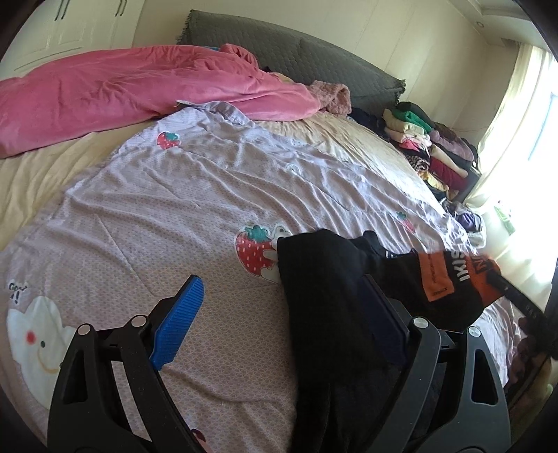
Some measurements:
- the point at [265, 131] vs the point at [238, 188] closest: the point at [238, 188]
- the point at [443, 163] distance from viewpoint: 1.375 meters
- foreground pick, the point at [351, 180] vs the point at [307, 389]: the point at [307, 389]
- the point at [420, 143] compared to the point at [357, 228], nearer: the point at [357, 228]
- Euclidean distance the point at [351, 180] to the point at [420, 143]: 1.450 meters
